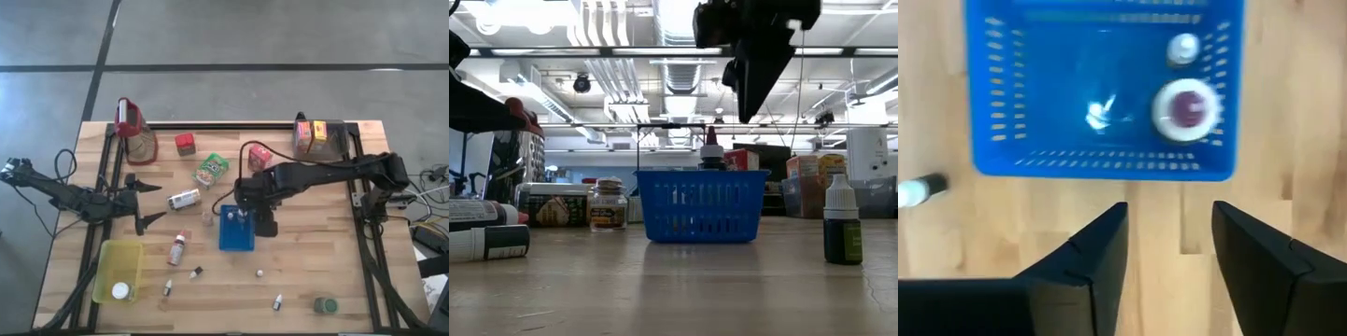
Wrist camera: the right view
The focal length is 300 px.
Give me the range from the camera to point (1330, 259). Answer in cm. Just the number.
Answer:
6
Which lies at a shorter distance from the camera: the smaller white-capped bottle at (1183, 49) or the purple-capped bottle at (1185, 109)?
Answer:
purple-capped bottle
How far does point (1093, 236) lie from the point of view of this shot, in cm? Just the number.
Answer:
8
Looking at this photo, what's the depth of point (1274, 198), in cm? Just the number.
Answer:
23
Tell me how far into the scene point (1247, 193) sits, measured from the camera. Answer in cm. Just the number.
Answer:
23
